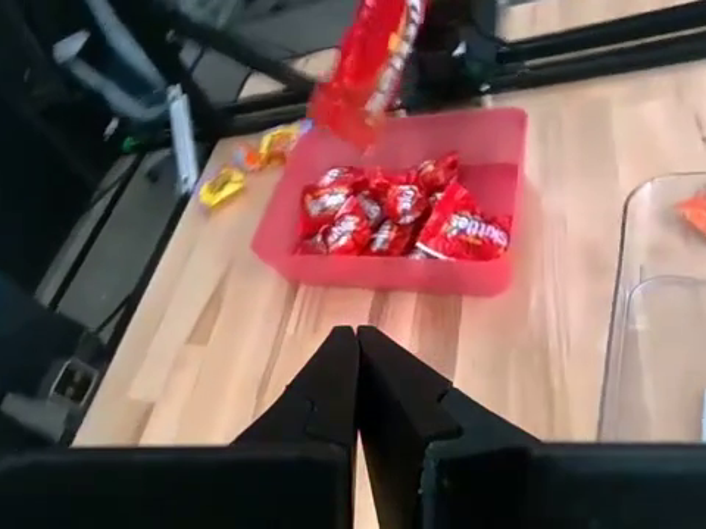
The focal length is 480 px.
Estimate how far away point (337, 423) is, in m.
0.063
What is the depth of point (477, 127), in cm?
48.6
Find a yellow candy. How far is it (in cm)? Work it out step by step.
Location: (225, 184)
Opposite edges: (203, 203), (240, 172)
Size in pixels = sqrt((240 - 203)**2 + (203 - 172)**2) = 48 px
Actual size ~ 6.9 cm
Depth = focal length * actual size / size in pixels = 480 * 6.9 / 48 = 69.0 cm
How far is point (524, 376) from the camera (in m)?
0.383
